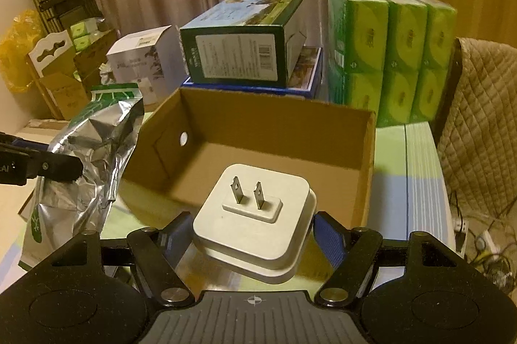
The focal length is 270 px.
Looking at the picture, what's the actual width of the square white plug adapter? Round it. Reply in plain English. 5 cm wide.
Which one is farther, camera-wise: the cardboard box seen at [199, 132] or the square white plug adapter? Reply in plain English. The cardboard box is the more distant one.
